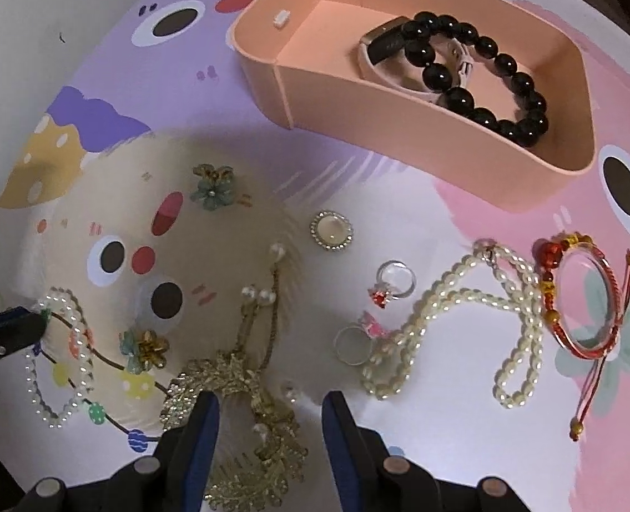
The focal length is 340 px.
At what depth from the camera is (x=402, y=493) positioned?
6.0cm

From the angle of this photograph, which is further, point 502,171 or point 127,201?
point 127,201

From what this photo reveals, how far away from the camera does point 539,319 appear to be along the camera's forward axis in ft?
0.445

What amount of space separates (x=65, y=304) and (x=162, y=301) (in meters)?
0.071

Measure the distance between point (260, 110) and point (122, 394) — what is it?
0.559 feet

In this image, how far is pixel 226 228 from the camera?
16.0 cm

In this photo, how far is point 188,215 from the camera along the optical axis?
0.164m

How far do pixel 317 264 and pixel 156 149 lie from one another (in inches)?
4.66

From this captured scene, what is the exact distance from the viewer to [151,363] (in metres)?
0.145

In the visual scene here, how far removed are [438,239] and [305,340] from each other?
76mm

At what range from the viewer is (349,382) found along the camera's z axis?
0.137 m

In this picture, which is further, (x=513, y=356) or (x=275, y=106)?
(x=275, y=106)

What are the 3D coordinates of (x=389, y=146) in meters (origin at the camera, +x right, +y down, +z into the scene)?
(0.036, -0.053, 0.154)

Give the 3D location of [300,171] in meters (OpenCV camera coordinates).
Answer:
(-0.006, -0.042, 0.165)

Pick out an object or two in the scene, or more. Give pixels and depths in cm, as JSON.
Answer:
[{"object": "gold hair comb", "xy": [262, 429], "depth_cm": 12.1}, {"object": "pink tray", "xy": [435, 113], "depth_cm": 11.8}, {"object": "worktop", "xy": [509, 448], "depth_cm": 12.2}]

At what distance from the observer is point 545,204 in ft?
0.499

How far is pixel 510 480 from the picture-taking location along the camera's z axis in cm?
11.7

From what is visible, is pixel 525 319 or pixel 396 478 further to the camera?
pixel 525 319
